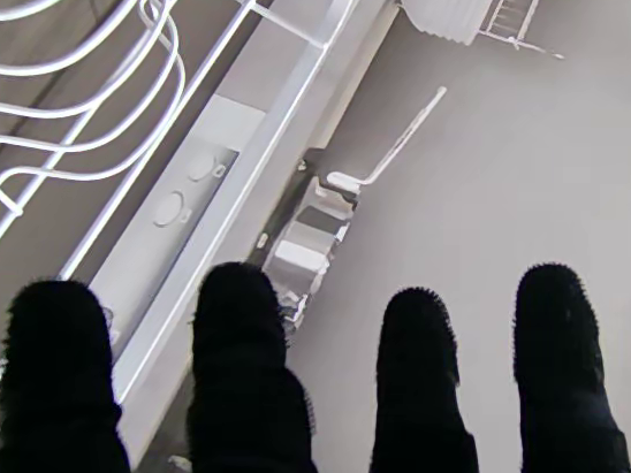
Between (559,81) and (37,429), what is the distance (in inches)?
20.38

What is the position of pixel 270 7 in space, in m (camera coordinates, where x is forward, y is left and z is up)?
(0.558, 0.039, 0.203)

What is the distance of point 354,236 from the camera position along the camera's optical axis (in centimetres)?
48.1

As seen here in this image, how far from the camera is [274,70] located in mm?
538

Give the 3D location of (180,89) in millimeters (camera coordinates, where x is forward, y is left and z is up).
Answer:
(407, 84, 94)

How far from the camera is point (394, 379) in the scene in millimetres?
136

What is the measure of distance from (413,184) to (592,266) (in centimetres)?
15.2

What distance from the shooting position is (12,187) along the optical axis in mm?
308

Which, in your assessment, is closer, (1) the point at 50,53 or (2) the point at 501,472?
(1) the point at 50,53

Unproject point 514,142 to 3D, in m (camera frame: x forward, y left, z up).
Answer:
(0.505, -0.164, 0.078)

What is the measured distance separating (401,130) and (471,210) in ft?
0.28

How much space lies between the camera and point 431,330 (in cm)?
14.2

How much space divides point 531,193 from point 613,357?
139mm

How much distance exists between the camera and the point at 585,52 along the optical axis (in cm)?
53.8

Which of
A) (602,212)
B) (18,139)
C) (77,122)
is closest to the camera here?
(18,139)

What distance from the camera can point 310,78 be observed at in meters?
0.53

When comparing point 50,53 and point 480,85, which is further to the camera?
point 480,85

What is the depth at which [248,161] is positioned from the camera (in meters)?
0.51

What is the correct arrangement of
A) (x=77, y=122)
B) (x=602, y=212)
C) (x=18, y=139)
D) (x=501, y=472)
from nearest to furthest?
(x=18, y=139) → (x=77, y=122) → (x=501, y=472) → (x=602, y=212)

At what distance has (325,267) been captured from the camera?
471mm

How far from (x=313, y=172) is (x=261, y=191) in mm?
43

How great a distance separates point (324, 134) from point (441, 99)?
0.338 ft

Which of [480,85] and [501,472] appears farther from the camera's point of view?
[480,85]
